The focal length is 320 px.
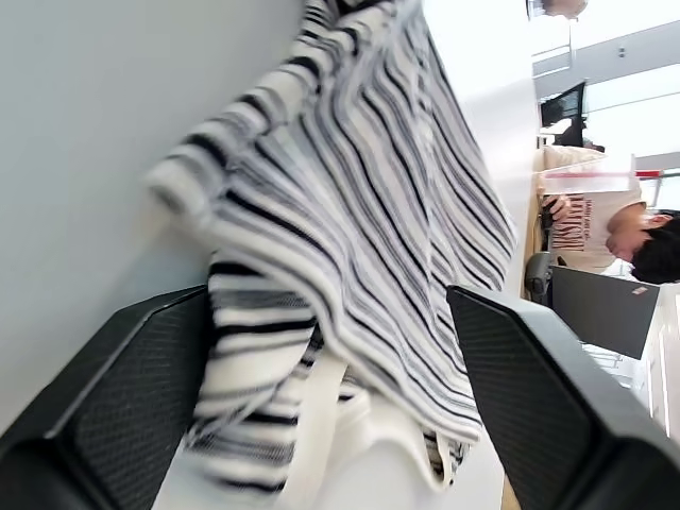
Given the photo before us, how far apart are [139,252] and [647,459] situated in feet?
0.35

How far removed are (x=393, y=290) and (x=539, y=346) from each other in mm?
88

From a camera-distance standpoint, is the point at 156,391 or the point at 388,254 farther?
the point at 388,254

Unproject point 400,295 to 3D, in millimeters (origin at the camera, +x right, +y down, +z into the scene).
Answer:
(29, 10, 152)

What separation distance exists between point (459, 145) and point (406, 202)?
0.296ft

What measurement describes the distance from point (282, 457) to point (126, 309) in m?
0.05

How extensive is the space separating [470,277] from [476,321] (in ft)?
0.52

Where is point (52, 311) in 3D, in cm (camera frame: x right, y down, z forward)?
(-6.5, 0.9, 7.3)

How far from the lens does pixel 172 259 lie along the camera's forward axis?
8.3 cm

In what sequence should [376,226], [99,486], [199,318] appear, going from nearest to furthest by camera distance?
[99,486]
[199,318]
[376,226]

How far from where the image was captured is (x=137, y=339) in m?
0.06

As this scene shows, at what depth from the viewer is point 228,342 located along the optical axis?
0.08m

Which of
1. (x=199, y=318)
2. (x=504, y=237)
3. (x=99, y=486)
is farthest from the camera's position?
(x=504, y=237)

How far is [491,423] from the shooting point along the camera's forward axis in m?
0.08

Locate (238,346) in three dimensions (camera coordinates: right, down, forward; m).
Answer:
(-0.025, 0.018, 0.081)

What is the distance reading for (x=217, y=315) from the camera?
3.20 inches

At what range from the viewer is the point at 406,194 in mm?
149

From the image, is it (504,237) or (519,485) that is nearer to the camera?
(519,485)

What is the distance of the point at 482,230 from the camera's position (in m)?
0.24

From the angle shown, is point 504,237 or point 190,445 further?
point 504,237

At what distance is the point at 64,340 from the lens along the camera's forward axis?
0.07m

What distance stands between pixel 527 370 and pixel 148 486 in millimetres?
82

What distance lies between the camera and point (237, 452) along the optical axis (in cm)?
8.1
